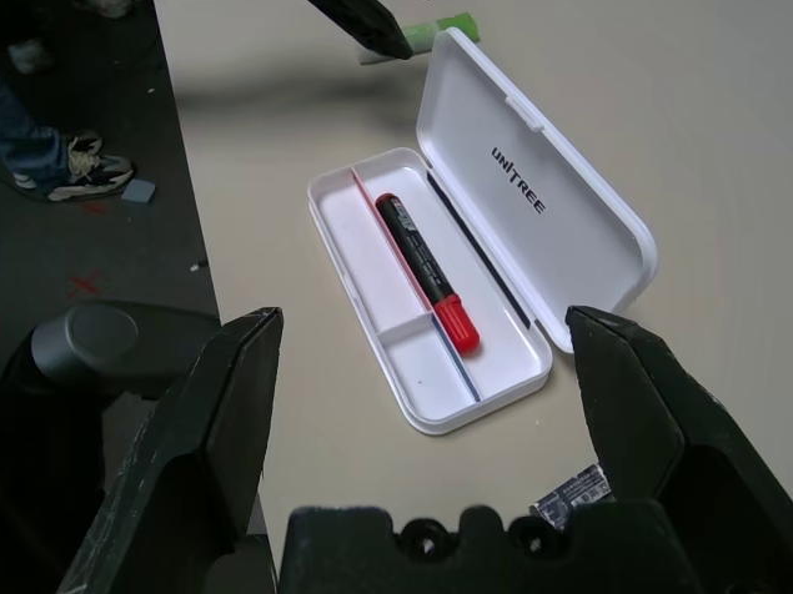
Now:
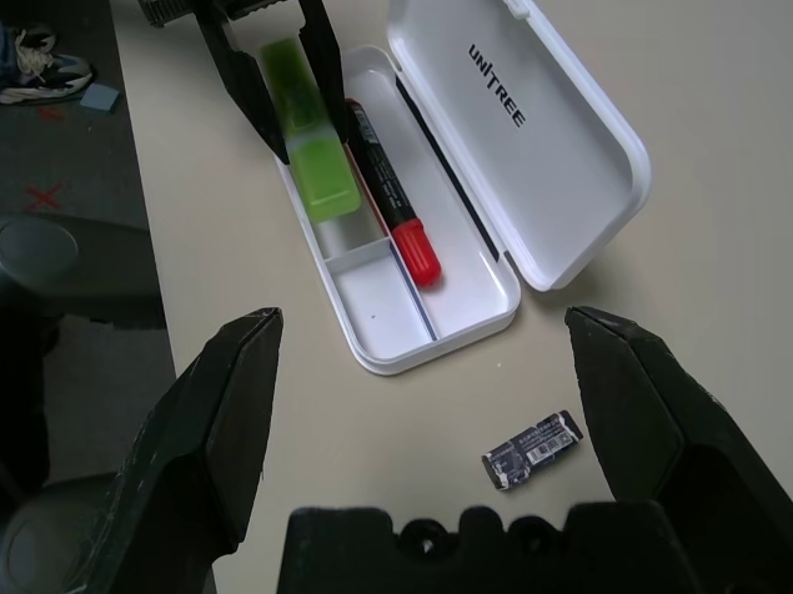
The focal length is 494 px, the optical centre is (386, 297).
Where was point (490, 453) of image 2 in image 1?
[537, 503]
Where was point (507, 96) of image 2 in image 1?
[528, 189]
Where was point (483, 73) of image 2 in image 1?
[506, 170]
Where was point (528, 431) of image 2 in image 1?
[570, 481]
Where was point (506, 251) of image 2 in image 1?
[536, 320]
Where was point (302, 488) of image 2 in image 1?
hidden
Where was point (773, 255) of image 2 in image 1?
[778, 313]
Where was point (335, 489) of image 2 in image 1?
hidden
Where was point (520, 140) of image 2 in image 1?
[541, 224]
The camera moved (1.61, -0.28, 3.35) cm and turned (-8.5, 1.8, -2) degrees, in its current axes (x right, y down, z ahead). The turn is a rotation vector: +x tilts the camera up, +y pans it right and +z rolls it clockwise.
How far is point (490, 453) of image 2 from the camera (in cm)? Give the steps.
In image 1: (537, 503)
Lens distortion: small
Corrected for the turn = (537, 503) rotated by (8.5, -1.8, 2) degrees = (508, 425)
Disparity in y = 425 - 453 = -28 px
Pixels from centre = 425 - 297 = 128 px
Depth = (focal length · move down - pixels from centre · move ahead) / disparity = (494 · (-0.28) - 128 · 3.35) / (-28) = (-138.32 - 428.8) / (-28) = -567.12 / (-28) = 20.3 cm
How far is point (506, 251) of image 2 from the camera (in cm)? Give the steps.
In image 1: (536, 320)
Lens distortion: small
Corrected for the turn = (536, 320) rotated by (8.5, -1.8, 2) degrees = (520, 252)
Disparity in x = 520 - 506 = 14 px
Pixels from centre = 520 - 386 = 134 px
Depth = (focal length · move right - pixels from centre · move ahead) / disparity = (494 · 1.61 - 134 · 3.35) / 14 = (795.34 - 448.9) / 14 = 346.44 / 14 = 24.7 cm
